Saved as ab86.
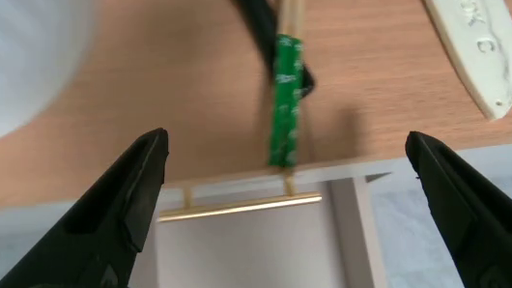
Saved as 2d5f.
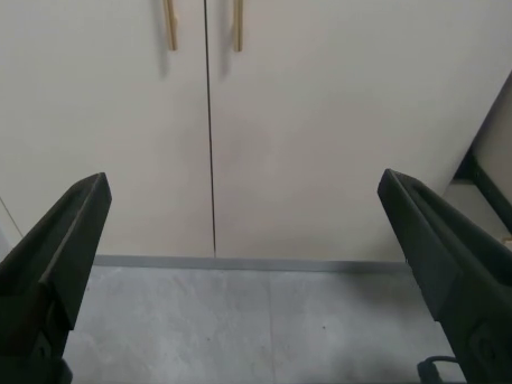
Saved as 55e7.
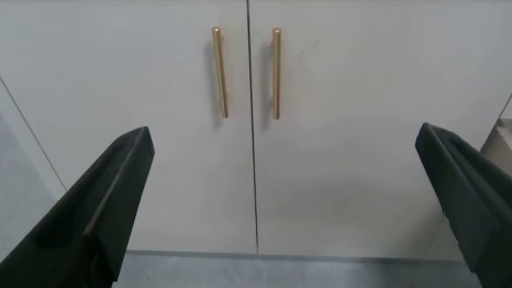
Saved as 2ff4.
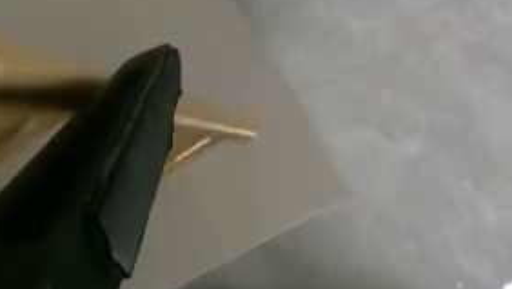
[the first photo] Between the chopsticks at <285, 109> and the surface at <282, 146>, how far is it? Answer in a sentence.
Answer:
I'd say 20mm.
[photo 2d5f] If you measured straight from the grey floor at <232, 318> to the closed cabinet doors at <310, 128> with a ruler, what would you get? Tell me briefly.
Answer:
Around 452mm.
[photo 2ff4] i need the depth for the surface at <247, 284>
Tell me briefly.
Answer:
Estimated at 829mm.
